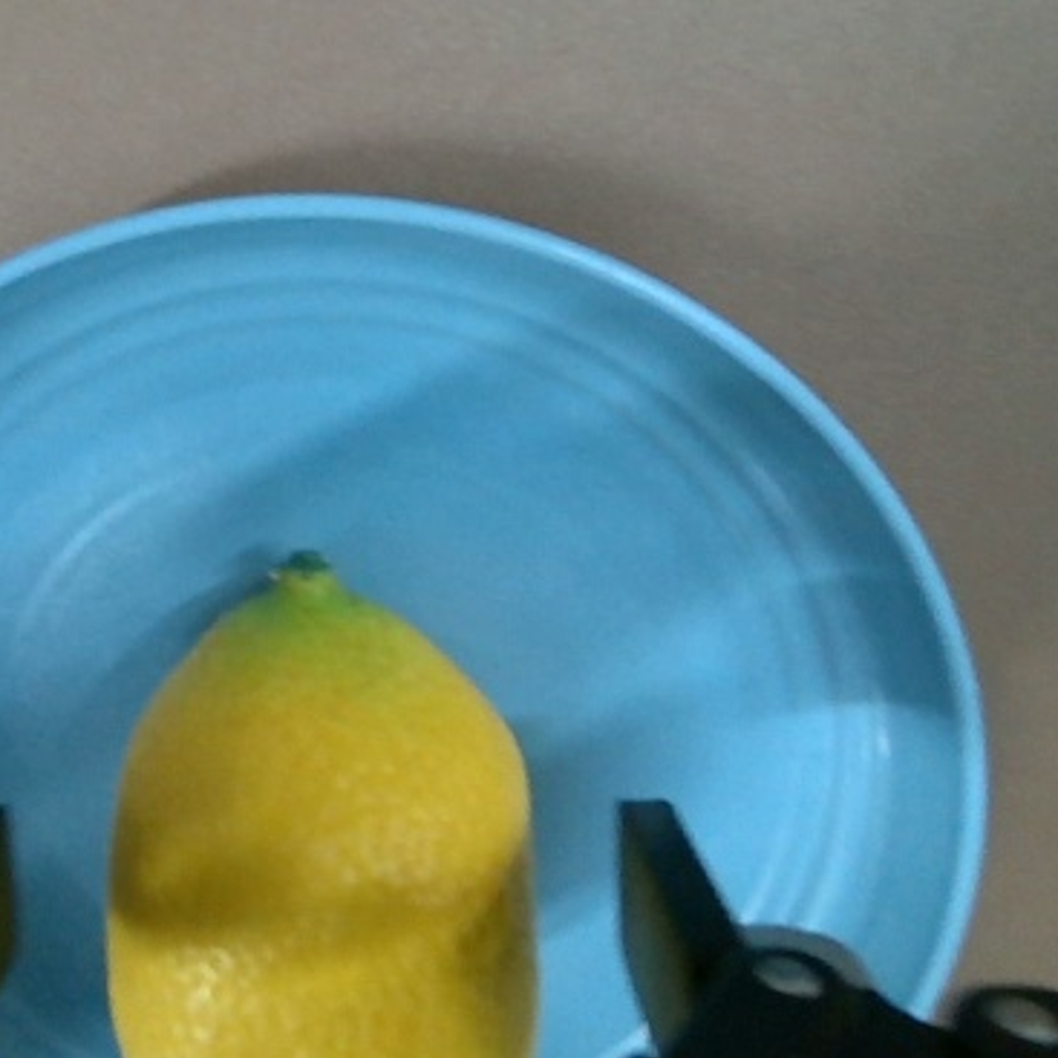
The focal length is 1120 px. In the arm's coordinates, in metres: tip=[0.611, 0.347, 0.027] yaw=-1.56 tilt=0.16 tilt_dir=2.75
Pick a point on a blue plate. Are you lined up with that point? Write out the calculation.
Blue plate: at (534, 451)
Where the gripper would land: (317, 825)
Gap right in the picture ≈ 0.032 m
Gap up in the picture ≈ 0.052 m
Picture right, in the arm's axes = (cos(yaw), sin(yaw)) = (cos(-1.56), sin(-1.56)) = (0.011, -1.000)
Picture up, in the arm's axes = (-sin(yaw), cos(yaw)) = (1.000, 0.011)
Move = gap right · picture right + gap up · picture up = 0.032 · (0.011, -1.000) + 0.052 · (1.000, 0.011) = (0.052, -0.031) m
New position = tip + move = (0.611, 0.347) + (0.052, -0.031) = (0.663, 0.316) m
Distance to move = √(0.052² + (-0.031)²) = 0.061 m
Lined up (within 0.02 m)? 0.061 ≥ 0.02, so no
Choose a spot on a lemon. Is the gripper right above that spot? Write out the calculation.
Lemon: at (321, 941)
Where the gripper would land: (317, 825)
Gap right in the picture ≈ 0.004 m
Gap up in the picture ≈ 0.006 m, after correcting for the viewing angle (in raw pixels, the point is below the landing spot)
Picture right, in the arm's axes = (cos(yaw), sin(yaw)) = (cos(-1.56), sin(-1.56)) = (0.011, -1.000)
Picture up, in the arm's axes = (-sin(yaw), cos(yaw)) = (1.000, 0.011)
Move = gap right · picture right + gap up · picture up = 0.004 · (0.011, -1.000) + 0.006 · (1.000, 0.011) = (0.006, -0.004) m
New position = tip + move = (0.611, 0.347) + (0.006, -0.004) = (0.617, 0.343) m
Distance to move = √(0.006² + (-0.004)²) = 0.007 m
Lined up (within 0.02 m)? 0.007 < 0.02, so yes
